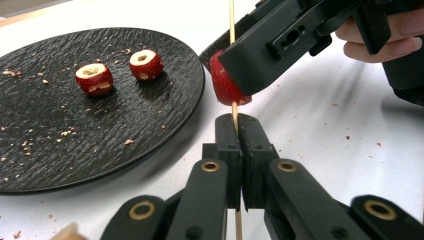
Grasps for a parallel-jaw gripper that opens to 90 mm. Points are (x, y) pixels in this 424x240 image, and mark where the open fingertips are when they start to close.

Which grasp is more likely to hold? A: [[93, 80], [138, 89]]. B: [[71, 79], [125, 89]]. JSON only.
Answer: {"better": "B", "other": "finger_hits_object"}

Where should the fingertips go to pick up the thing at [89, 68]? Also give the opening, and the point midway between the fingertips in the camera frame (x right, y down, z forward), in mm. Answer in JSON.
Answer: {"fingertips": [[66, 93], [124, 76]], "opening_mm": 51, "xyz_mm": [-106, -32, 198]}

